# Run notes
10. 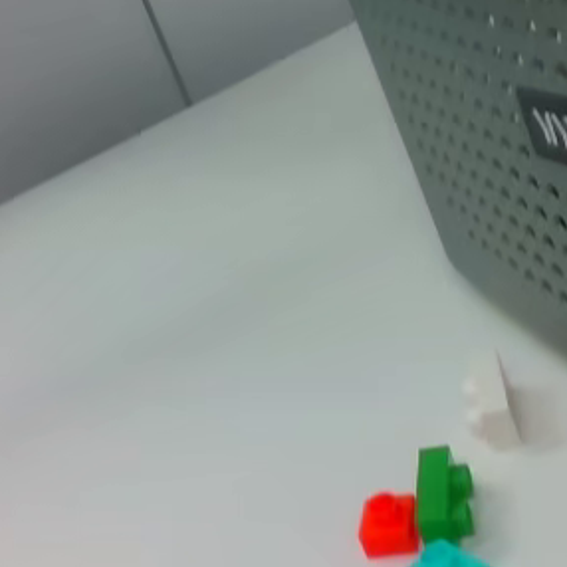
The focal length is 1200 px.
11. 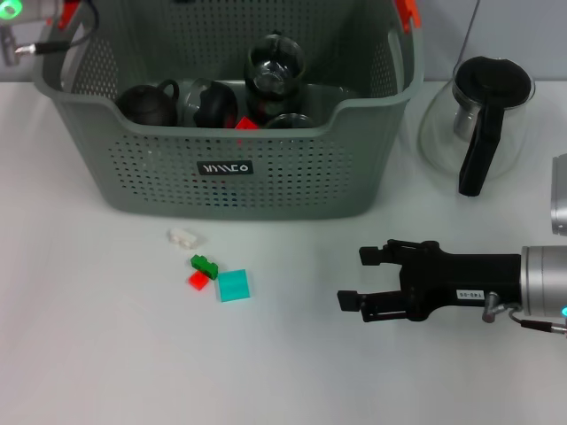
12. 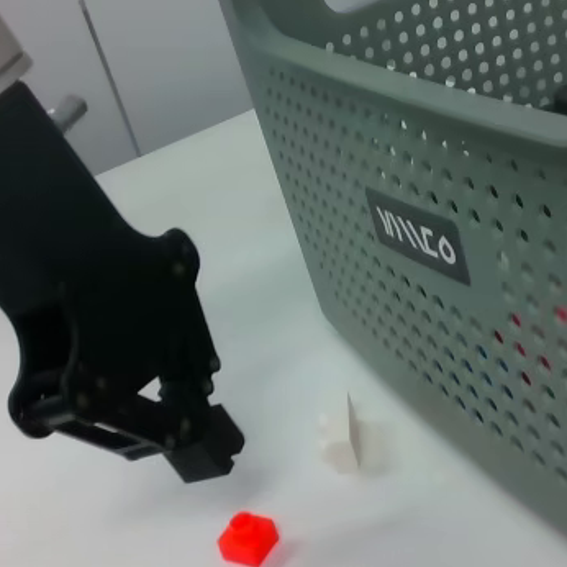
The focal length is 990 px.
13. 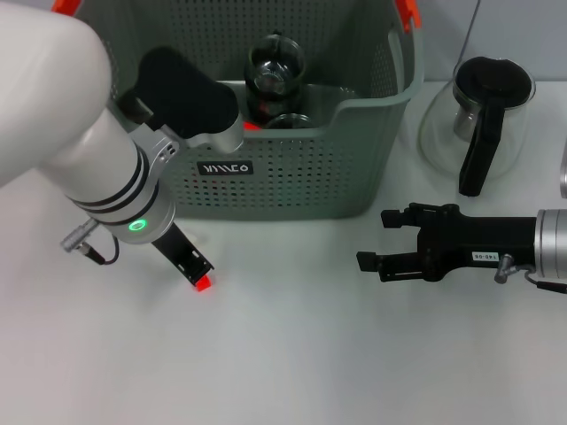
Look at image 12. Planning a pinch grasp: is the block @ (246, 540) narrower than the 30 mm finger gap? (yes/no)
yes
